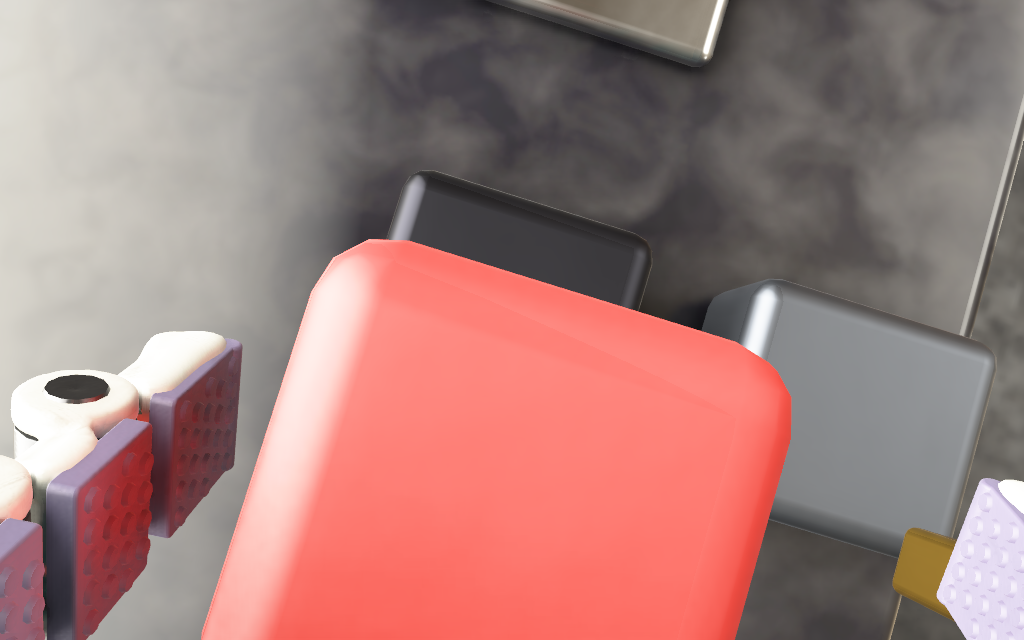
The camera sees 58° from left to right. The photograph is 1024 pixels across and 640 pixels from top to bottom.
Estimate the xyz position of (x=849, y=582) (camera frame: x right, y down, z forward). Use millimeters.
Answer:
(155, 120, 421)

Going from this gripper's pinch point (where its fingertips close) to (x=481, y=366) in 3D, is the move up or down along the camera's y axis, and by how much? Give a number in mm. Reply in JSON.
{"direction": "up", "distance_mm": 19}

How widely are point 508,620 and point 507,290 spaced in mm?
31

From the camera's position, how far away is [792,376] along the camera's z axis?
1.127ft

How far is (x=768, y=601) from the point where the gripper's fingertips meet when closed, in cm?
30.9

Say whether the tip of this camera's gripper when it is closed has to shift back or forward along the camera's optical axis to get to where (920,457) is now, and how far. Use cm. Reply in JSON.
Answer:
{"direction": "forward", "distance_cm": 19.7}

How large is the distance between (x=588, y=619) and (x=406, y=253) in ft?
0.129

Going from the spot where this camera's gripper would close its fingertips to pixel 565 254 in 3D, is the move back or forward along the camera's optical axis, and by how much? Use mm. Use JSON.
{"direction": "forward", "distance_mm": 194}

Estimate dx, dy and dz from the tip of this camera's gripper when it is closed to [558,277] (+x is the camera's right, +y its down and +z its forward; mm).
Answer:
(4, -40, 193)

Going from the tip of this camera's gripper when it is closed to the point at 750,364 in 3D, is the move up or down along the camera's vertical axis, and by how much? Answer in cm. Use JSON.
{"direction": "up", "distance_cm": 1.9}

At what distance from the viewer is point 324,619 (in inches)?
3.35

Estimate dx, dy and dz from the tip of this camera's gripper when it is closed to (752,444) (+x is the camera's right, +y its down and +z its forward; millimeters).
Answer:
(10, -12, -58)

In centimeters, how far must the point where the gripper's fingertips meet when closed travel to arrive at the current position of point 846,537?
23.5

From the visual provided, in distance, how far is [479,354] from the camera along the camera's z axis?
0.087 metres

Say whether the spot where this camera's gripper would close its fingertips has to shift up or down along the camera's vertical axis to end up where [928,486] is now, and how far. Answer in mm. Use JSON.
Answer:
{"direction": "down", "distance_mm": 39}

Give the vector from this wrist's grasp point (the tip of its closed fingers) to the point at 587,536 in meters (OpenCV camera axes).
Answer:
(-0.006, -0.003, -0.060)

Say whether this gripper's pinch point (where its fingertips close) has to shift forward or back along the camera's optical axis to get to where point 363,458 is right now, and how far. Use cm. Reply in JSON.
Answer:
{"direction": "back", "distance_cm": 6.1}

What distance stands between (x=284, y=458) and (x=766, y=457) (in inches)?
1.83

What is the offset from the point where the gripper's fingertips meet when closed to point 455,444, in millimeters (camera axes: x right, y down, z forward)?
(-19, -12, -60)

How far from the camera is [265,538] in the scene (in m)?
0.086
